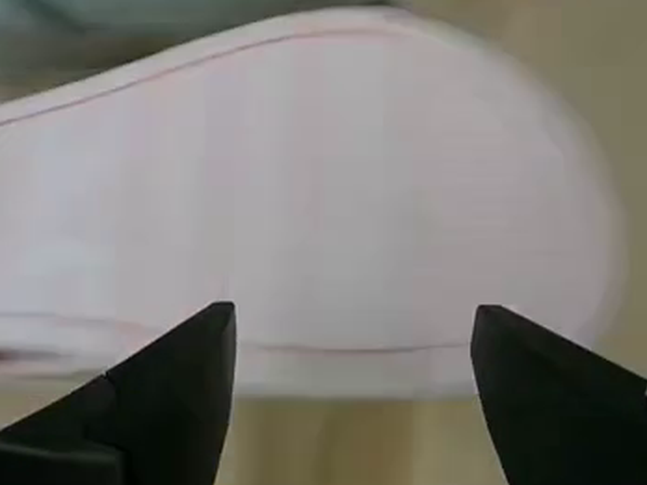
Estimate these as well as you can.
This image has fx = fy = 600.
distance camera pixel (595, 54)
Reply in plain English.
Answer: Measured from the camera, pixel (595, 54) is 34.1 cm away.
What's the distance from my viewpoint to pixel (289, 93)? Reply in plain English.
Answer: The estimated depth of pixel (289, 93) from the camera is 15.7 cm.
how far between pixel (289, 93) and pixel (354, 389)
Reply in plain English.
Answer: The distance separating pixel (289, 93) and pixel (354, 389) is roughly 7.6 cm.
